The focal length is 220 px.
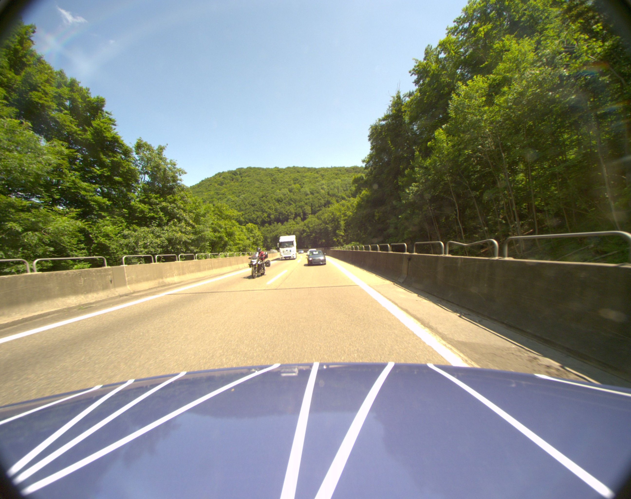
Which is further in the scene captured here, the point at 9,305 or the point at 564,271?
the point at 564,271

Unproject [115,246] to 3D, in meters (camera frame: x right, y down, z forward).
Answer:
(-15.80, -0.45, 17.44)

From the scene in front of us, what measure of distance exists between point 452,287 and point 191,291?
10.3 m

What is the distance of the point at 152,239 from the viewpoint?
61.6 ft

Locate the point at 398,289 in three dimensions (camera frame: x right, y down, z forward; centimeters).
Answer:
(322, 147, 871)

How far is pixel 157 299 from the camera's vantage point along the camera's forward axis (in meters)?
8.52

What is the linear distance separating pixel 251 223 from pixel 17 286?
48263 mm

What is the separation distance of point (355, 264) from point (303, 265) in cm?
564

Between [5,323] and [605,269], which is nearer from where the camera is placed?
[5,323]

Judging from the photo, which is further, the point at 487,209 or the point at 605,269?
the point at 487,209

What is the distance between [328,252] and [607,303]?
43.0m

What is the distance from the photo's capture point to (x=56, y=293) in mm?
6564

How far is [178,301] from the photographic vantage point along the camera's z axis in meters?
7.85

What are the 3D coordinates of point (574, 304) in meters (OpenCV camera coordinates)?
(3.42, 0.70, 2.94)

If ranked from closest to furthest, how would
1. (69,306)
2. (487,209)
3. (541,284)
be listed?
1. (541,284)
2. (69,306)
3. (487,209)

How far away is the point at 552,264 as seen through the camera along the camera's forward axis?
17.5 m

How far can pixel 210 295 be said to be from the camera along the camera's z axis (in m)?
8.70

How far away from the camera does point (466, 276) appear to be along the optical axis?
5089 millimetres

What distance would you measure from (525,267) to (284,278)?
21.6m

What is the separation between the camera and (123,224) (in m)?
19.4

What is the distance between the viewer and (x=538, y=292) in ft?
11.3

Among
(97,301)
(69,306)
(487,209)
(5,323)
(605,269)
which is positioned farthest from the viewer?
(487,209)

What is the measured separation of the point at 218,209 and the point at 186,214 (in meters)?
9.18
